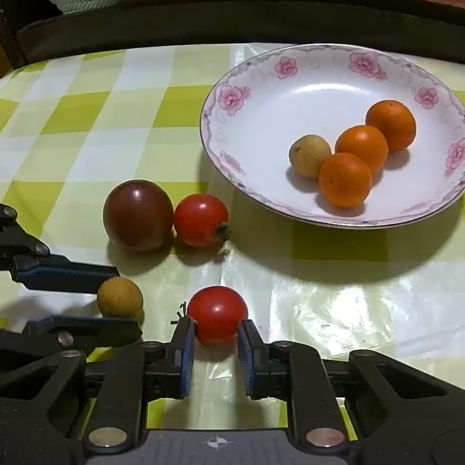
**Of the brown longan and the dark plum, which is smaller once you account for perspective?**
The brown longan

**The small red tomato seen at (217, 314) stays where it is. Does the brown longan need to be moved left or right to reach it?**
Left

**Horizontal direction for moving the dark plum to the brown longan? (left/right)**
Right

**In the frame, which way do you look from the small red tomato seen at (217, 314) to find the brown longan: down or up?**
Up

